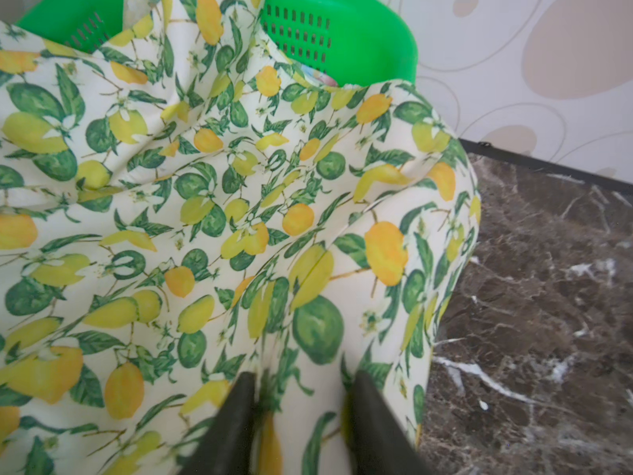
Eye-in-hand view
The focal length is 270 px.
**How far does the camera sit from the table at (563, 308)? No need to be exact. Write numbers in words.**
two hundred thirty-four millimetres

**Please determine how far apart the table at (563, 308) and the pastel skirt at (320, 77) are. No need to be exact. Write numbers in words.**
two hundred eighty millimetres

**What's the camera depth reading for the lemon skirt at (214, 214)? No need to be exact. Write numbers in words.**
two hundred eleven millimetres

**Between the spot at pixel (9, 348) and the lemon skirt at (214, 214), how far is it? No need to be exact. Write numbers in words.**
one hundred thirty-four millimetres

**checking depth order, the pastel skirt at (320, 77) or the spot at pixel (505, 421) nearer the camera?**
the spot at pixel (505, 421)

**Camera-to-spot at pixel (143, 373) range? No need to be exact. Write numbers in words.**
one hundred forty-eight millimetres

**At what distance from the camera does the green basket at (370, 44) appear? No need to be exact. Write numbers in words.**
two hundred fifteen millimetres

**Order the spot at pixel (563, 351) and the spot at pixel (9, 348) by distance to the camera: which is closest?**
the spot at pixel (9, 348)

